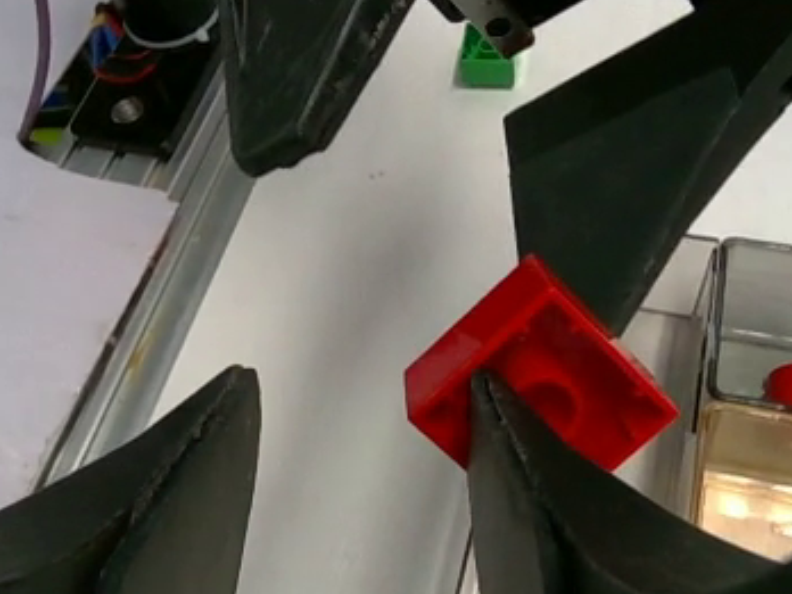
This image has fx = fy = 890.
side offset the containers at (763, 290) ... 16.8 cm right
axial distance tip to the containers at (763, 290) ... 17.1 cm
